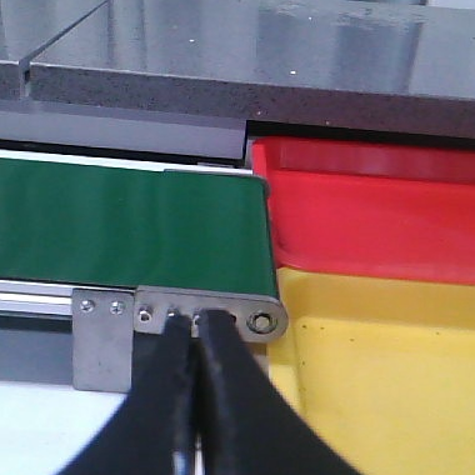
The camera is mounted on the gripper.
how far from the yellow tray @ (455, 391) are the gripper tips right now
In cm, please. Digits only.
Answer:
29.9
